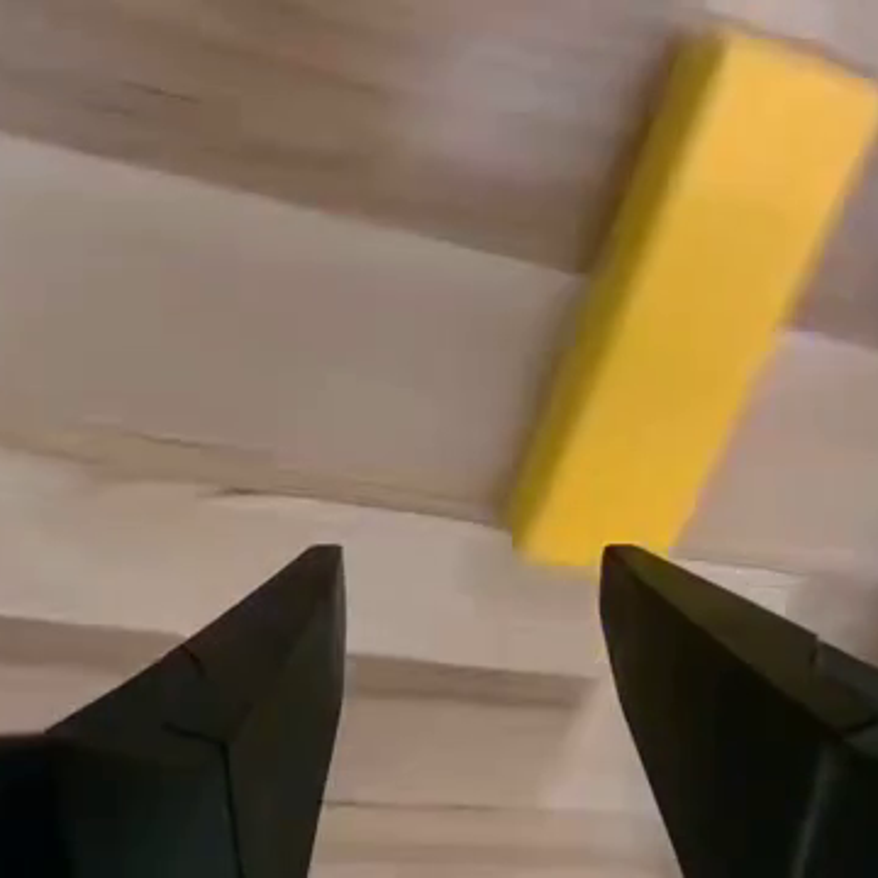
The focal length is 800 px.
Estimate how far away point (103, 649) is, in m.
0.156
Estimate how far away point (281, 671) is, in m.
0.071
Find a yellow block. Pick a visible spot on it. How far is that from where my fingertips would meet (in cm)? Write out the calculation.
Where the fingertips would meet: at (488, 577), depth: about 10.9 cm
Yellow block: at (771, 118), depth: about 12.1 cm
Forward = object depth - fingertip depth = 12.1 - 10.9 = 1.2 cm
Right of the fingertips: about 4.5 cm
Down from the fingertips: about -6.8 cm
Distance = sqrt(forward^2 + right^2 + down^2) = sqrt(1.2^2 + 4.5^2 + (-6.8)^2) = 8.2 cm
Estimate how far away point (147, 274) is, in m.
0.124
